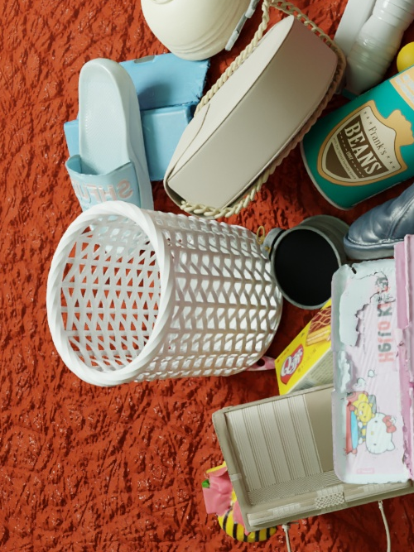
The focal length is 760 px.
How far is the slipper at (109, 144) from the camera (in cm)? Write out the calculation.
Opposite edges: (90, 60), (112, 201)
Actual size across the view ≈ 17.8 cm
Size in pixels = √((112 − 90)² + (201 − 60)²) = 143 px
Depth = focal length × actual size / size in pixels = 760 × 17.8 / 143 = 94.6 cm
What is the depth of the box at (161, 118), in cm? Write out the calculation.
Opposite edges: (189, 61), (152, 181)
Actual size across the view ≈ 16.3 cm
Size in pixels = √((189 − 152)² + (181 − 61)²) = 126 px
Depth = focal length × actual size / size in pixels = 760 × 16.3 / 126 = 98.3 cm
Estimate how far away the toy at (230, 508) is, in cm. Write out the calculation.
Opposite edges: (207, 470), (264, 540)
Actual size across the view ≈ 9.2 cm
Size in pixels = √((264 − 207)² + (540 − 470)²) = 90 px
Depth = focal length × actual size / size in pixels = 760 × 9.2 / 90 = 77.7 cm
